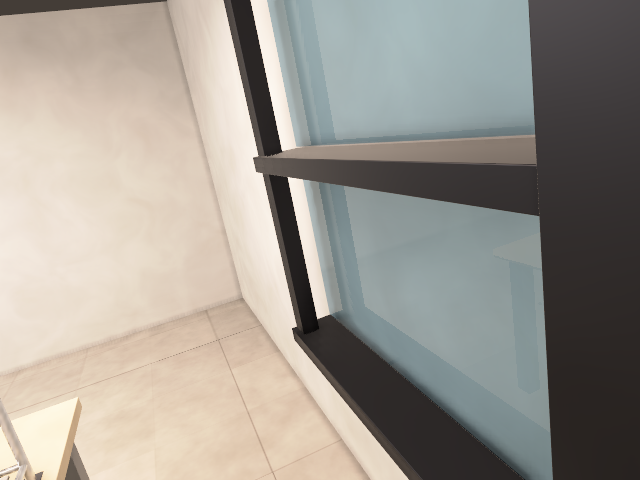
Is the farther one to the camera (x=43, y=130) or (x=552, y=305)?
(x=43, y=130)

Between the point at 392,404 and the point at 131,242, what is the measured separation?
3078mm

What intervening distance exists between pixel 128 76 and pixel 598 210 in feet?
12.078

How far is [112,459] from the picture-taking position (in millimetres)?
2190

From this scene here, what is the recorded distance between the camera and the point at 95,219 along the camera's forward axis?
3430 mm

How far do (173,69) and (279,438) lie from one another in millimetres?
2884

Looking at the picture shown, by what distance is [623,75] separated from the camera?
11.21 inches

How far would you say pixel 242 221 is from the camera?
2.911 meters

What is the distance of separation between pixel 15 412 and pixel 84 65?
98.19 inches

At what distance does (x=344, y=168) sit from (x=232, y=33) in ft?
2.555

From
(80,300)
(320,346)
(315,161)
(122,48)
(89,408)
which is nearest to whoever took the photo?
(315,161)

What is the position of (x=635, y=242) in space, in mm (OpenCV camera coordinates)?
(227, 2, 308)

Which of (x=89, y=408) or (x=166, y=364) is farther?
(x=166, y=364)

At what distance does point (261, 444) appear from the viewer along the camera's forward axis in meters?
2.090

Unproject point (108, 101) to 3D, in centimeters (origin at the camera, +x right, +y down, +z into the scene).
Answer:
(-164.3, -107.6, 331.5)

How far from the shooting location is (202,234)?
377.2cm

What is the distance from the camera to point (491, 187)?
451mm

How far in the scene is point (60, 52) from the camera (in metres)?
3.143

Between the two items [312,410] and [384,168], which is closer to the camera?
[384,168]

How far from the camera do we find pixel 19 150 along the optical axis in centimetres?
315.7

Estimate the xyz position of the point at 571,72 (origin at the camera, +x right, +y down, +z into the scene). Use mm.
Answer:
(187, -124, 317)

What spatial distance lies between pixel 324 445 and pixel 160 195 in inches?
97.49

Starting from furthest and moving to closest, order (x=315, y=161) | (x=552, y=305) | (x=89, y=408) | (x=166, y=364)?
(x=166, y=364) > (x=89, y=408) > (x=315, y=161) > (x=552, y=305)
